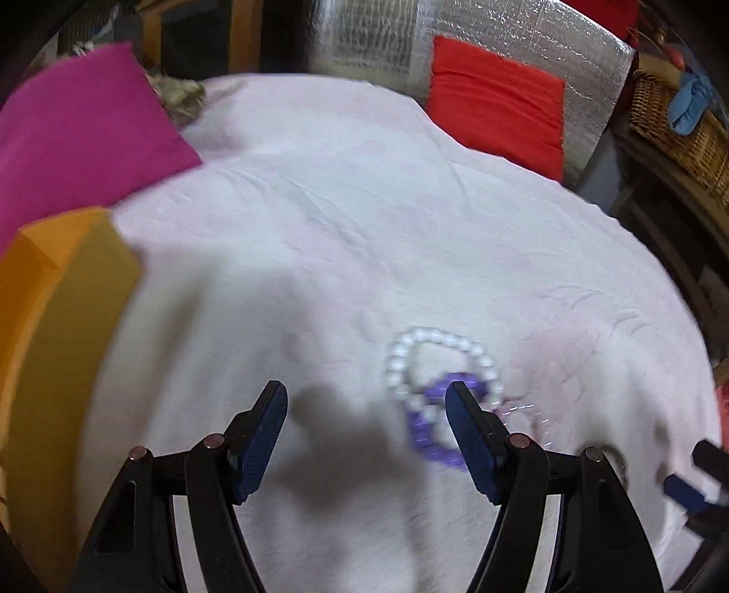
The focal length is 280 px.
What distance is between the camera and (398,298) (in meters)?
0.17

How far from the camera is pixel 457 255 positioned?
0.681 feet

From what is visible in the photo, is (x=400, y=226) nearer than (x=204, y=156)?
Yes

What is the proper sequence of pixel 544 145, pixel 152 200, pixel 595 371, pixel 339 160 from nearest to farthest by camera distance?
pixel 595 371 < pixel 152 200 < pixel 339 160 < pixel 544 145

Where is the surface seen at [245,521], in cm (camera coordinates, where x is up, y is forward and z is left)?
(-9.0, 8.8, 5.1)

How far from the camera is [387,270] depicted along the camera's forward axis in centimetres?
18.8

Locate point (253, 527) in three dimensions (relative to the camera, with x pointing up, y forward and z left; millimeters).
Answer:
(-92, 87, 48)

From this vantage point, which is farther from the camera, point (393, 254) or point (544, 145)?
point (544, 145)

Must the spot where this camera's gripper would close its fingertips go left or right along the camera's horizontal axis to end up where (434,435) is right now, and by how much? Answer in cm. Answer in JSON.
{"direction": "right", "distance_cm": 3.6}

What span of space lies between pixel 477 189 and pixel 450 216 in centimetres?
10.2

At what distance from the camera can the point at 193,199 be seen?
0.22m

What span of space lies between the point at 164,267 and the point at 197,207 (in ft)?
0.27

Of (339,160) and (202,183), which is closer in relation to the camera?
(202,183)

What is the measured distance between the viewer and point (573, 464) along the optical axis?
60 mm

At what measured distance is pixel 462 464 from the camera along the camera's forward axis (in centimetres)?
11.9

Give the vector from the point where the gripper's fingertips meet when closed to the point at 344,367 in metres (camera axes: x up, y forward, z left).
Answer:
(0.007, 0.012, 0.010)

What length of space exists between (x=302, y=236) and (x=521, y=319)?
0.551 ft

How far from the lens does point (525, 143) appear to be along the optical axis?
509 millimetres

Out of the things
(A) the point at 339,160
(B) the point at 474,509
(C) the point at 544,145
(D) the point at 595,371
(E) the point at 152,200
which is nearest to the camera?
(B) the point at 474,509

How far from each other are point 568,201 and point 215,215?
0.53 m

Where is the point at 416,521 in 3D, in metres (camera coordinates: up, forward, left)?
(-0.095, 0.100, -0.024)

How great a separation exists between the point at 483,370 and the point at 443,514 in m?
0.09

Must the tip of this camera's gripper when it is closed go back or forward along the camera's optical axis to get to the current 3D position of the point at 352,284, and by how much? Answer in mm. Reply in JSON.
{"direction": "forward", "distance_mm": 45}

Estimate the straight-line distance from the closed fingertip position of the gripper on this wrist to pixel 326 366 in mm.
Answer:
23

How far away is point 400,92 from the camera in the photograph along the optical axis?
2.198ft

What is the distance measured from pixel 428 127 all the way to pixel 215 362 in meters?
0.44

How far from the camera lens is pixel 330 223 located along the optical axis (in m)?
0.21
